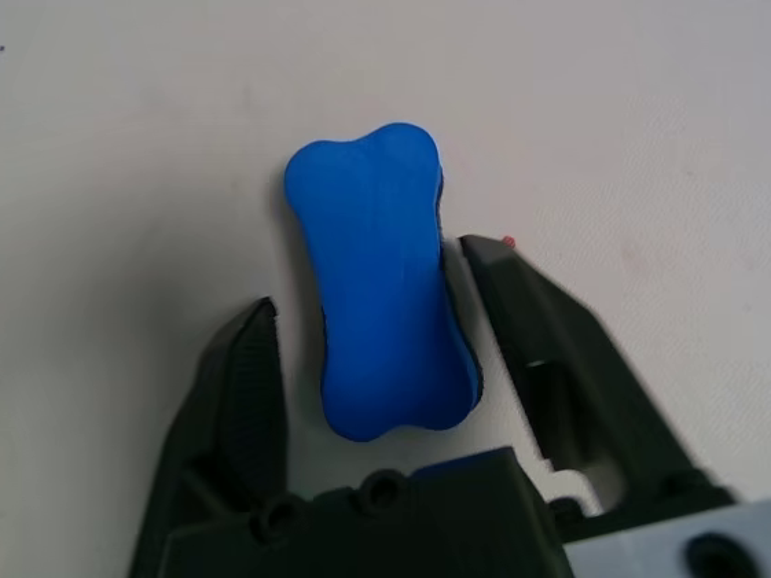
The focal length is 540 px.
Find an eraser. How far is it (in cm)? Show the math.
Location: (377, 298)
Edges: (356, 139), (408, 426)
Size in the image = sqrt((408 - 356)^2 + (426 - 139)^2) = 292 px
Real size ≈ 7.4 cm
Depth = focal length * real size / size in the image = 540 * 7.4 / 292 = 13.7 cm
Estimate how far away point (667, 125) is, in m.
0.16
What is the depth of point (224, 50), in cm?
17.1
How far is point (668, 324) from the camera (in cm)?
15.0
